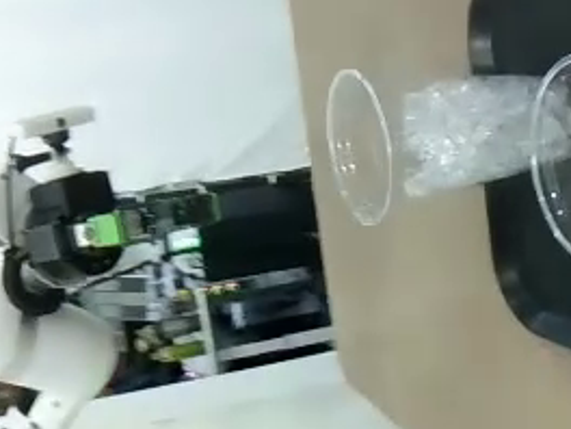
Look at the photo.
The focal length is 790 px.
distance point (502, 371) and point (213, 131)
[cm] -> Around 199.1 cm.
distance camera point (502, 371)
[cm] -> Around 70.7 cm.
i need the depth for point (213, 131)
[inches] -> Around 102.4 in.
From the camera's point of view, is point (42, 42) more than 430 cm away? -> No.
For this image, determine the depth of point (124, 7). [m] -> Around 2.456 m.
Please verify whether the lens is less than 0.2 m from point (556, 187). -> No.
